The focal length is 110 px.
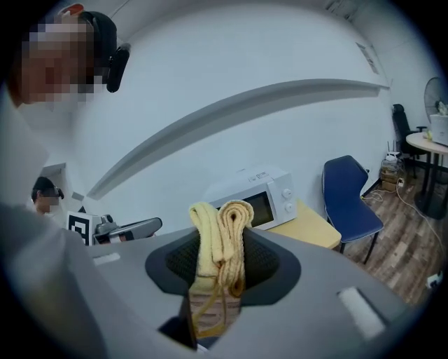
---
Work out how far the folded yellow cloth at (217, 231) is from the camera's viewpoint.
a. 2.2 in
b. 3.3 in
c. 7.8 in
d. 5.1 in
b.
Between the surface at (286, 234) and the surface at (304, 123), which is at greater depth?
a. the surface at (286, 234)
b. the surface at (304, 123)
b.
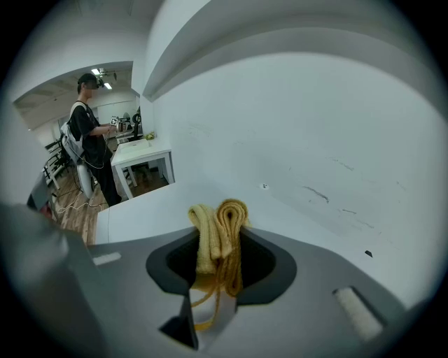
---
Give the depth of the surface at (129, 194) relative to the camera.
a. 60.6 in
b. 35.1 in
b.
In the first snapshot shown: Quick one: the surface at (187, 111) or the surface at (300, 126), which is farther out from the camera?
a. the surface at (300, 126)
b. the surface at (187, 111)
a.
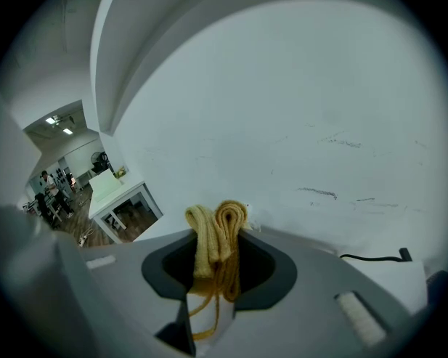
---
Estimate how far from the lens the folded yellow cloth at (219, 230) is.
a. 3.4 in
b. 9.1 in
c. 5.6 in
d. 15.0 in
a.
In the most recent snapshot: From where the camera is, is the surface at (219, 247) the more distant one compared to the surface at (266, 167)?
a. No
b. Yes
a.
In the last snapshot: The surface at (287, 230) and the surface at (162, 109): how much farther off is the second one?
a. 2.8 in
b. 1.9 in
b.
